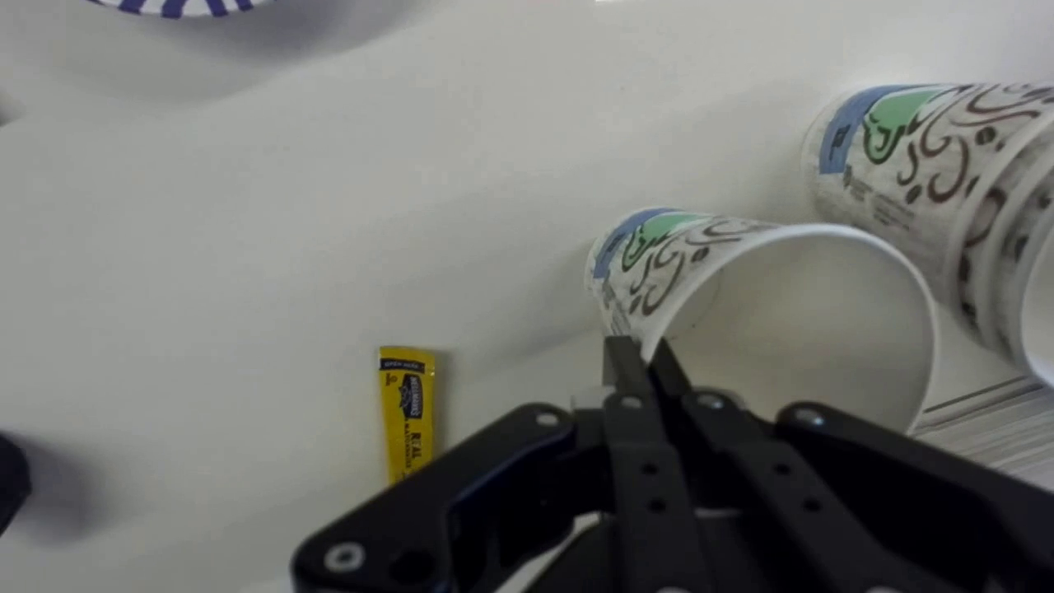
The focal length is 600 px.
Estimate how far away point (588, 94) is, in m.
0.250
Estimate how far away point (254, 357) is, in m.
0.284
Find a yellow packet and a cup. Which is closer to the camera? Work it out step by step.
Yellow packet: at (408, 363), depth ≈ 29.1 cm
Cup: at (788, 307), depth ≈ 23.7 cm
Compare the depths: 23.7 < 29.1
Answer: cup
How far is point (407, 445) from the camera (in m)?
0.309
